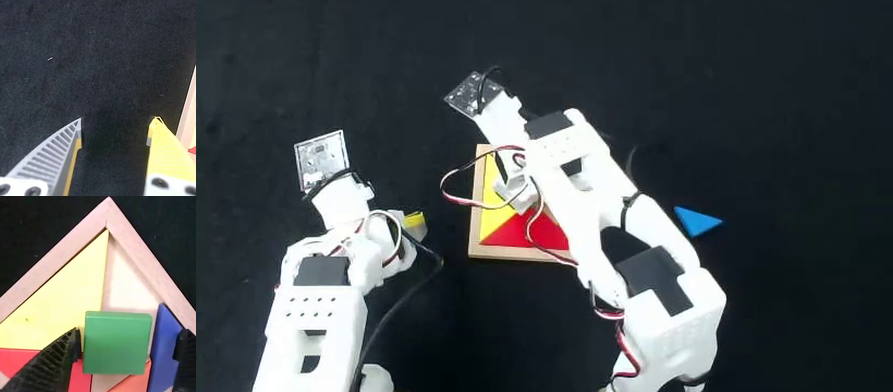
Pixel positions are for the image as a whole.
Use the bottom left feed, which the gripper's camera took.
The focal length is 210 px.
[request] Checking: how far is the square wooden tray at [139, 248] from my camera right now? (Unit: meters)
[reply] 0.118 meters
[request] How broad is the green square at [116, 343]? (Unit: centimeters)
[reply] 3.5 centimeters
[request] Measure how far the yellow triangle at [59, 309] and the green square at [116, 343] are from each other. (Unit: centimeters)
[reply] 3.8 centimeters
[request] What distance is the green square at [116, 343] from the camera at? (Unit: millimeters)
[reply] 117 millimeters
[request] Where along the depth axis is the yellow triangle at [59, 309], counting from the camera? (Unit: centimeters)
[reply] 12.5 centimeters
